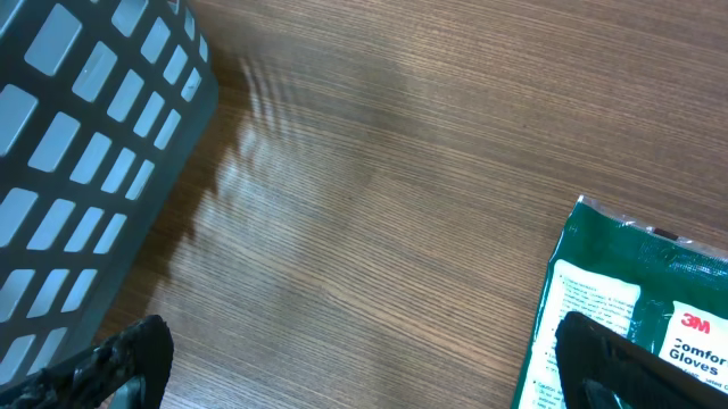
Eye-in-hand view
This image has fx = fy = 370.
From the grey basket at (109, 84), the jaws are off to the right as seen in the photo.
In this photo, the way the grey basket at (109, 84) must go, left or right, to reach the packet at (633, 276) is right.
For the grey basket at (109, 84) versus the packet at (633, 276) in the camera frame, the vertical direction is up.
